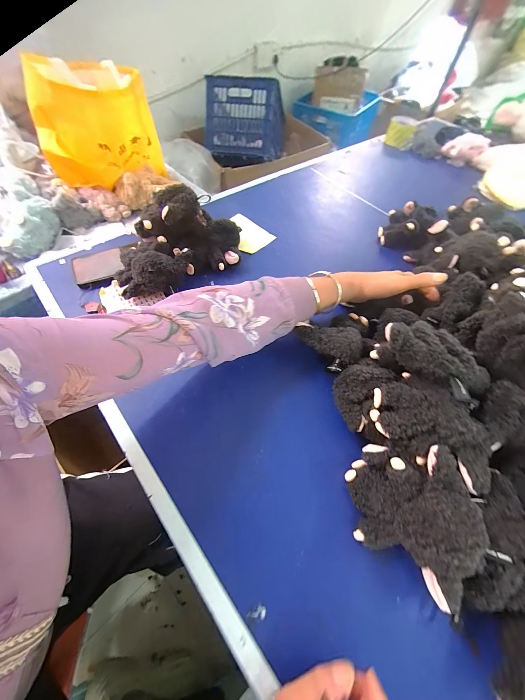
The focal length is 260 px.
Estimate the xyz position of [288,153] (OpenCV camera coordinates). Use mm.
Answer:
(137, -1057, 1415)

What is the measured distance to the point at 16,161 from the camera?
54.8cm

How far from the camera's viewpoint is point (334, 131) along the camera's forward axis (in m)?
1.581

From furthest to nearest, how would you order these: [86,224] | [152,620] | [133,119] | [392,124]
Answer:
[392,124]
[152,620]
[86,224]
[133,119]

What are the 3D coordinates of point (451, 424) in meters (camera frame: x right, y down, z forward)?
(0.195, 0.078, 0.271)

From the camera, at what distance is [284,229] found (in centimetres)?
62.5

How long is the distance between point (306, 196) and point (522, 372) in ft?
1.981

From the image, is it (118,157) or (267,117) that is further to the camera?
(267,117)

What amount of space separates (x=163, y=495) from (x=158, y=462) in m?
0.040

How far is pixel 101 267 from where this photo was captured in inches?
18.42

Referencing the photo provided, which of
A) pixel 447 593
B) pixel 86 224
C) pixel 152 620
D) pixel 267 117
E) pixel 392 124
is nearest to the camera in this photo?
pixel 447 593

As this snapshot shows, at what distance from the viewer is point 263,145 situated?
1.313 metres

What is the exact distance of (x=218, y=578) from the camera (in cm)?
27.7

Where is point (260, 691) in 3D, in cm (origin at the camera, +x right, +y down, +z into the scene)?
(-0.2, 31.2, 23.7)

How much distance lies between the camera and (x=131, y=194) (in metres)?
0.589

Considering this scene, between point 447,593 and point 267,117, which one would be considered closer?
point 447,593

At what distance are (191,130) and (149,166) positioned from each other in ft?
3.314

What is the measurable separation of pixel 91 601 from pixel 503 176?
1.319 meters

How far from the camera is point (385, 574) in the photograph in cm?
28.5

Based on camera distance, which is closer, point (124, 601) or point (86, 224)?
point (86, 224)

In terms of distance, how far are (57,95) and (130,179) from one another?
151 millimetres

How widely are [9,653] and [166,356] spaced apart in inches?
10.69

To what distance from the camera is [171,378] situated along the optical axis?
15.23 inches
